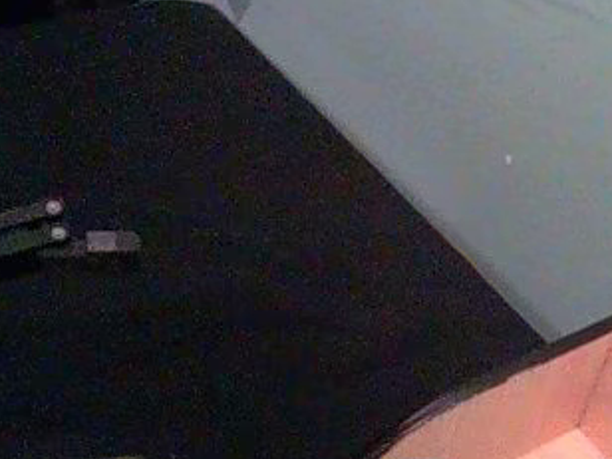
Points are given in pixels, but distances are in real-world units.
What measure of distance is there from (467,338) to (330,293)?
0.270 feet

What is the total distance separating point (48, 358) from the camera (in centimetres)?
40.8

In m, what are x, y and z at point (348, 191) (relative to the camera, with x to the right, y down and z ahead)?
(0.029, -0.024, 0.519)

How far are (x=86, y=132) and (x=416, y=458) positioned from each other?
404 mm

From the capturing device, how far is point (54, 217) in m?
0.274

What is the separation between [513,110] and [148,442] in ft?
0.803

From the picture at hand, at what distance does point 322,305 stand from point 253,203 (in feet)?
0.323

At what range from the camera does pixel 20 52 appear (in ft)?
2.111

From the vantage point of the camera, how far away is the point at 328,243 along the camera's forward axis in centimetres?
48.1

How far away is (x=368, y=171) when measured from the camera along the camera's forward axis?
0.535m

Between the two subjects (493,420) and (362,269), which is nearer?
(493,420)

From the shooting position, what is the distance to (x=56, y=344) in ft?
1.361

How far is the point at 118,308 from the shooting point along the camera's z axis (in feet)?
1.427

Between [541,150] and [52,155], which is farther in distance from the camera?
[52,155]

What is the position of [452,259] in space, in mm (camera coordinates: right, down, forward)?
(89, 18, 472)

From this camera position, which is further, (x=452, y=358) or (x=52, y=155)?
(x=52, y=155)

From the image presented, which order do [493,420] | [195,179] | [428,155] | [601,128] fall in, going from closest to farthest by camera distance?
1. [493,420]
2. [601,128]
3. [428,155]
4. [195,179]

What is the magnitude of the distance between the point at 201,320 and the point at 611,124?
0.233 meters

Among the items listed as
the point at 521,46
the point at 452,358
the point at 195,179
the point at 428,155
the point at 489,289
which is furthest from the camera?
the point at 195,179

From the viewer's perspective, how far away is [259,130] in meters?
0.570

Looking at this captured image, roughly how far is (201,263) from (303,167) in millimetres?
113

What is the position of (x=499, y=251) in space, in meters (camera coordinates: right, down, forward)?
(0.114, 0.013, 0.451)

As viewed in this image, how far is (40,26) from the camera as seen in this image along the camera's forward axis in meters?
0.678
